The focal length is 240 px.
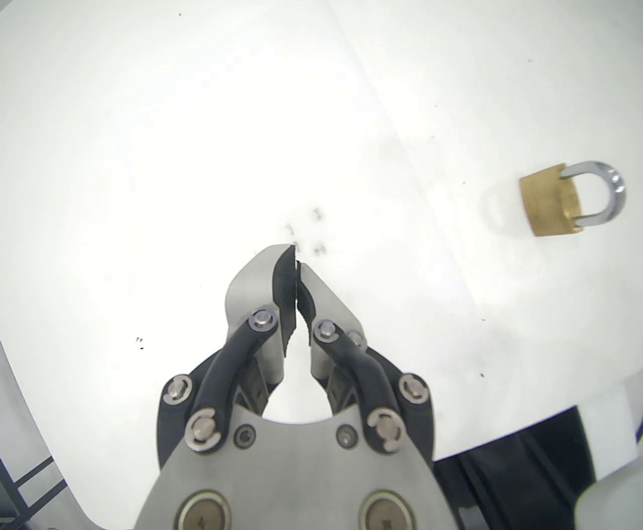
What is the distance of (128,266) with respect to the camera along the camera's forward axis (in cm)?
20.2

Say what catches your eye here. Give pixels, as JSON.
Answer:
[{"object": "silver steel shackle", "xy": [616, 190]}]

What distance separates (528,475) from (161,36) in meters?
0.870

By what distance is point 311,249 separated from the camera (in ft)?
0.610

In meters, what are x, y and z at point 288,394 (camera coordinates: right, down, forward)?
(-0.013, 0.104, 0.195)

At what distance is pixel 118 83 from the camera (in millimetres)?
193

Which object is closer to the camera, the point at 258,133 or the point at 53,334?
the point at 258,133

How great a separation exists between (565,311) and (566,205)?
88 mm

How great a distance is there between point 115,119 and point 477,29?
0.302m

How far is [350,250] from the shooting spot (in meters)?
0.183

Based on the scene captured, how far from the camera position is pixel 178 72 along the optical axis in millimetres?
187

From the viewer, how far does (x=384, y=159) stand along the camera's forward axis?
17.7 centimetres

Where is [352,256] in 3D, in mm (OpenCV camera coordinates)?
(37, -9, 184)

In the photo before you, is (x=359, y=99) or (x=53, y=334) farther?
(x=53, y=334)

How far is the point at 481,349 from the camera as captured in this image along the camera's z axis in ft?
0.587

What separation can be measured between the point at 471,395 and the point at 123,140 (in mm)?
354

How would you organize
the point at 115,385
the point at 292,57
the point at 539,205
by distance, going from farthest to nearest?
the point at 115,385 > the point at 292,57 > the point at 539,205

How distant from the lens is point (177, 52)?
0.611 feet
